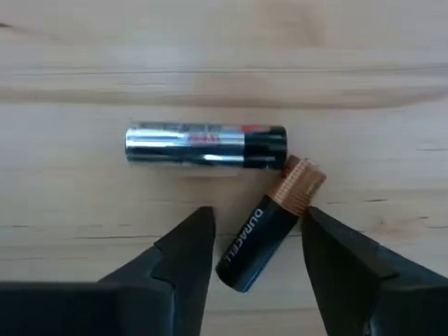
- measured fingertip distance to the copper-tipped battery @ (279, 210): 2 centimeters
